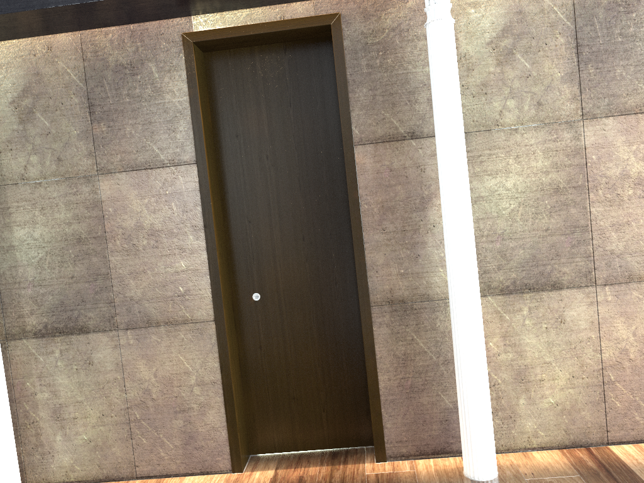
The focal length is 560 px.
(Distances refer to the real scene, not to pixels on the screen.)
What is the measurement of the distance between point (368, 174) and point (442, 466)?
184cm

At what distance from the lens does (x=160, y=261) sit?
3555 mm

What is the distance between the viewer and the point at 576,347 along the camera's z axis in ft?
11.2

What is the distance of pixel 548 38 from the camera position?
10.9ft

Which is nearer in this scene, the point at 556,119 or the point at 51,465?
the point at 556,119

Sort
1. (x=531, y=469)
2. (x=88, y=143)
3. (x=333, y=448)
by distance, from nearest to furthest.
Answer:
1. (x=531, y=469)
2. (x=88, y=143)
3. (x=333, y=448)

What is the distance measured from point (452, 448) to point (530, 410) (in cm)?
54

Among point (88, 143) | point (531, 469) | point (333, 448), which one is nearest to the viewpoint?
point (531, 469)

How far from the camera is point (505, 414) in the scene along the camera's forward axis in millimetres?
3473

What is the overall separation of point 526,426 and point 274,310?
5.76ft

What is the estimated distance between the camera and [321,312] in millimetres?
3746

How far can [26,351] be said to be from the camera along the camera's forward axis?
365 centimetres

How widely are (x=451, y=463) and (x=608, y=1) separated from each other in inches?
115

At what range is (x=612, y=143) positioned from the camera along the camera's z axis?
3328 mm

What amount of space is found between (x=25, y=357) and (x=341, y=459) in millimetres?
2173

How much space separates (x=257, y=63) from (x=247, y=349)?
1.91 metres

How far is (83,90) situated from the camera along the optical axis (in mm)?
3516

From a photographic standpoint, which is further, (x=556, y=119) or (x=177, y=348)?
(x=177, y=348)

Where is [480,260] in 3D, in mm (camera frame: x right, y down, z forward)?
(971, 118, 3424)

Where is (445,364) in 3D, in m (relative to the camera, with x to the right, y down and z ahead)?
(0.77, 0.77, 3.48)

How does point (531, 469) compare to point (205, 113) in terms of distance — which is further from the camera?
point (205, 113)

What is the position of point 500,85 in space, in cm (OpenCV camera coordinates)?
(107, -94, 335)

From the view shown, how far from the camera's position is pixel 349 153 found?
3429 millimetres
